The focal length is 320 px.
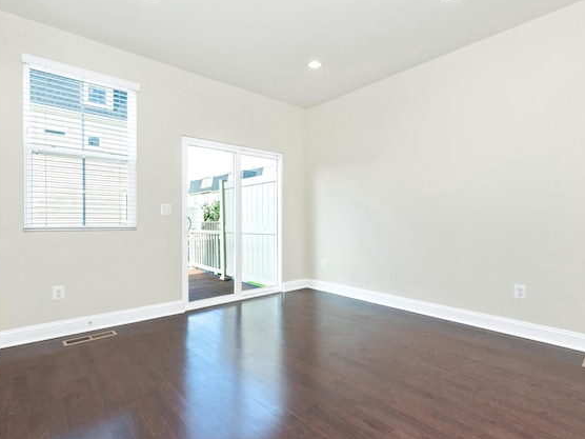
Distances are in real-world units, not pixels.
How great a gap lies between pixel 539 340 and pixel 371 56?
326 cm

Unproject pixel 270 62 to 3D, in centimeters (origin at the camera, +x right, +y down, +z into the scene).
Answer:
(-25, -180, 367)

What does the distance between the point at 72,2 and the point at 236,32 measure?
53.4 inches

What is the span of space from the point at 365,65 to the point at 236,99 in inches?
67.7

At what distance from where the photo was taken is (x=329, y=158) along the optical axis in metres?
4.87

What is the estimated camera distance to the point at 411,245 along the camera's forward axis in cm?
386

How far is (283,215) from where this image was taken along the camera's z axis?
4.92 metres

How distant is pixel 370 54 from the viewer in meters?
3.51

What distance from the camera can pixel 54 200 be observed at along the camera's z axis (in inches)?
117

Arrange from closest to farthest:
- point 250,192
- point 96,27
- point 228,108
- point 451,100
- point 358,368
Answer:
point 358,368 < point 96,27 < point 451,100 < point 228,108 < point 250,192

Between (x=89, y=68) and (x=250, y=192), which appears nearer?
(x=89, y=68)

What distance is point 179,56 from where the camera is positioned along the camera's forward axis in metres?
3.50

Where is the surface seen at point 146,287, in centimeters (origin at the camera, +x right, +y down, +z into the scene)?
(-162, 76, 351)

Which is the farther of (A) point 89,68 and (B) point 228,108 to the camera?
(B) point 228,108

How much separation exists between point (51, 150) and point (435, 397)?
3.74m

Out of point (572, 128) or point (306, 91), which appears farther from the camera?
point (306, 91)

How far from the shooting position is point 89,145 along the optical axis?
3.18m

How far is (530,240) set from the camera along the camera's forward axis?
3.01 metres

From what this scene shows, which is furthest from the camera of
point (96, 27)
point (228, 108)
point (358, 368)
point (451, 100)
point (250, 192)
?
point (250, 192)

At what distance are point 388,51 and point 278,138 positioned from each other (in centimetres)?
197

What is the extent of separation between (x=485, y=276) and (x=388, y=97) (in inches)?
94.5

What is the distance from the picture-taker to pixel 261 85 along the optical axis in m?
4.29

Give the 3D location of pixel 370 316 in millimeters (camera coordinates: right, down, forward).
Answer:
(897, 1113, 3675)
